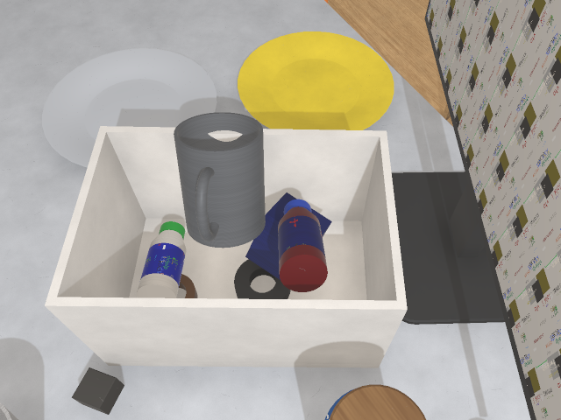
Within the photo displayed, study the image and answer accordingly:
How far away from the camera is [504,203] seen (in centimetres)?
45.5

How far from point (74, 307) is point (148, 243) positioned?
0.225m

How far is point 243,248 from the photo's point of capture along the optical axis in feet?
2.092

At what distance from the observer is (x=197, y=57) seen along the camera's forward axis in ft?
2.775

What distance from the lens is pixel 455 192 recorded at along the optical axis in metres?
0.671

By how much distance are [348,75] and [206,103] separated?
0.235 m

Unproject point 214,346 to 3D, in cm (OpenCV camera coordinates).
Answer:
(-6.6, 13.7, 50.2)

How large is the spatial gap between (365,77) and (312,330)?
0.486m

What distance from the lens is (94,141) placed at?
0.740 metres

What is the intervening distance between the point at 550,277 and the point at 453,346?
217mm

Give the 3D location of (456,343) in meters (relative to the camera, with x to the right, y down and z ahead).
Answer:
(0.203, 0.154, 0.566)

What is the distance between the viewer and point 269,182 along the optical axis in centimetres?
59.1

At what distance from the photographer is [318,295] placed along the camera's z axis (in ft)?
1.969

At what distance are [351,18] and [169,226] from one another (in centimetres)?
156.7

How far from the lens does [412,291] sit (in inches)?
23.30

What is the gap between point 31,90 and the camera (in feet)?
2.649

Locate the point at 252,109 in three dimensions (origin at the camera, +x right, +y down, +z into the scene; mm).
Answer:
(-41, -151, 753)

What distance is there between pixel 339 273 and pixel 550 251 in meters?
0.279
